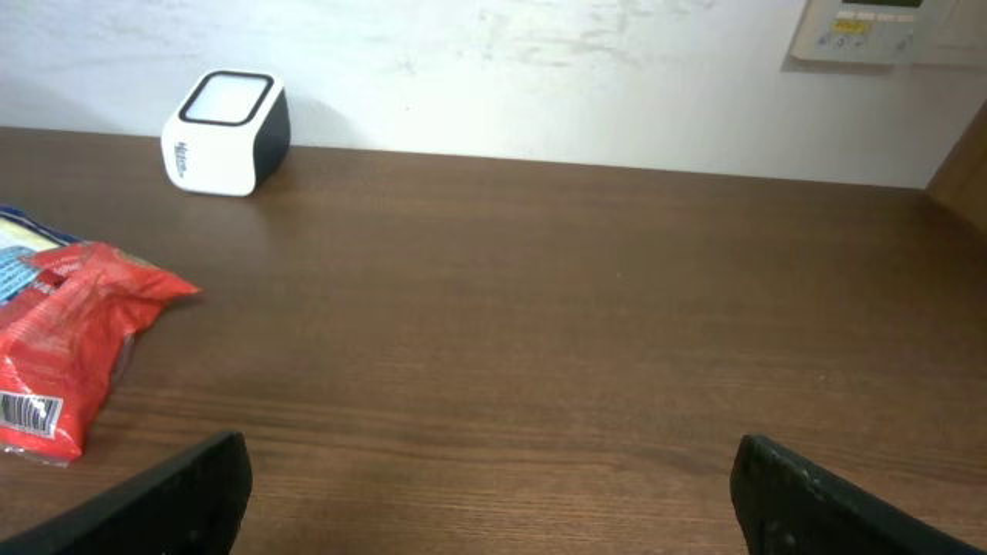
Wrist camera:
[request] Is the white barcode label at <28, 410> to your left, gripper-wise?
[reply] yes
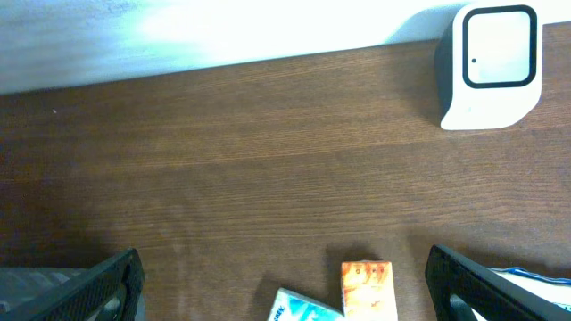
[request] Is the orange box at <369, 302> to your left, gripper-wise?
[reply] no
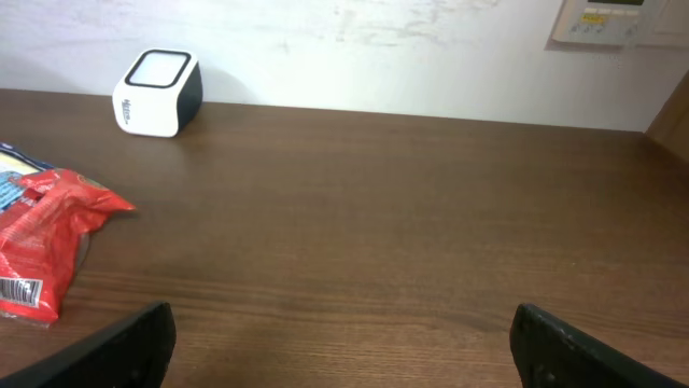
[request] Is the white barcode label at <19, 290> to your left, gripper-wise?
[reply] yes
